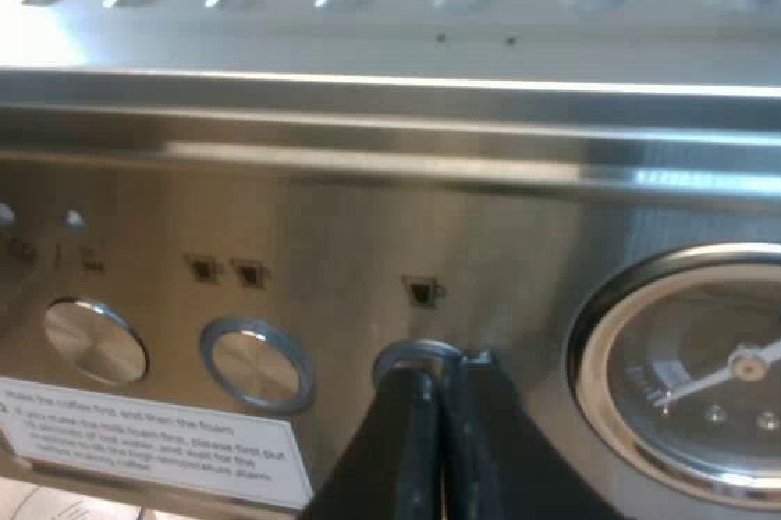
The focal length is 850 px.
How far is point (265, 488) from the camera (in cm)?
16.1
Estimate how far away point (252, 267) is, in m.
0.129
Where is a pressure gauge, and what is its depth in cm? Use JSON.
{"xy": [719, 369], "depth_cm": 11.7}
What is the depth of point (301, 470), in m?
0.154
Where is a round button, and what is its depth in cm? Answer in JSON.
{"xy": [84, 330], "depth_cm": 14.8}
